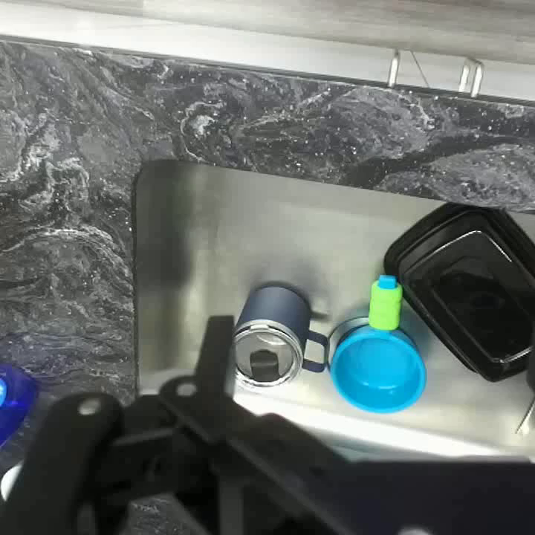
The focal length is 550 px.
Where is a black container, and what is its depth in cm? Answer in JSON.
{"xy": [481, 284], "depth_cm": 60.1}
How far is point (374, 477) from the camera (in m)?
0.081
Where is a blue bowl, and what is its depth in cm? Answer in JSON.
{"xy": [379, 374], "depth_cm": 71.9}
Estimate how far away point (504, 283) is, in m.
0.595
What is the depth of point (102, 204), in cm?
53.2
